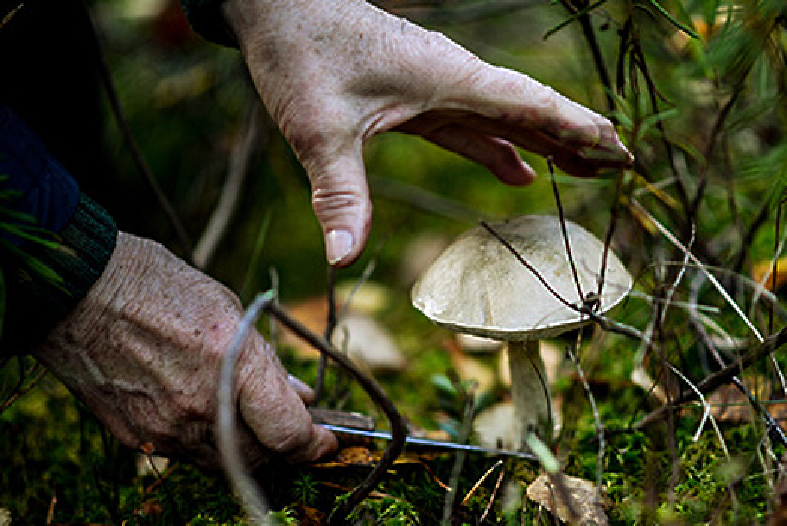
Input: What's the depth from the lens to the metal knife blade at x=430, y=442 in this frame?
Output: 424 millimetres.
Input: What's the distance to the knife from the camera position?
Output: 433 millimetres.
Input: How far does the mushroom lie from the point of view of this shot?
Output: 384 millimetres.
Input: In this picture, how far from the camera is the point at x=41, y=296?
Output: 378 millimetres.
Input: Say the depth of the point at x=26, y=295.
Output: 372 millimetres.
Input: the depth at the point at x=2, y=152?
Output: 360 millimetres.
